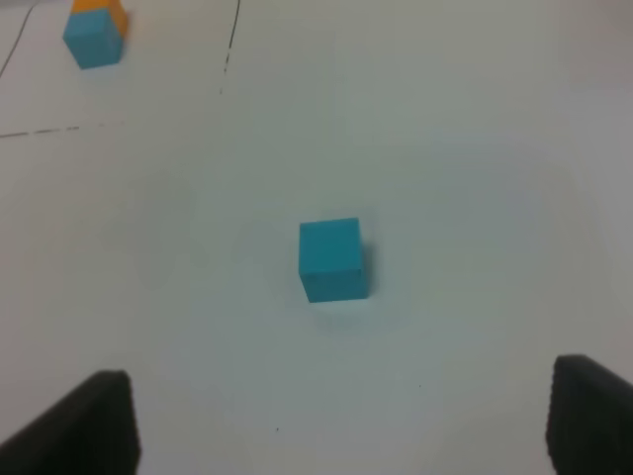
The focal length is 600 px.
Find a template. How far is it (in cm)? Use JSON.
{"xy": [94, 33], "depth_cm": 58.7}
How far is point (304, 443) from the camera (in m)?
0.36
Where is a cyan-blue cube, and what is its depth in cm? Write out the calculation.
Position in the image: (333, 259)
Endpoints: (328, 221), (336, 301)
Span in the image = √((336 − 328)² + (301 − 221)²) = 80 px
Physical span ≈ 5.5 cm
Distance from the camera = focal length × physical span ÷ span in the image = 600 × 5.5 ÷ 80 = 41.2 cm
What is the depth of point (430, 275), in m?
0.42
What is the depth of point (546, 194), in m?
0.44
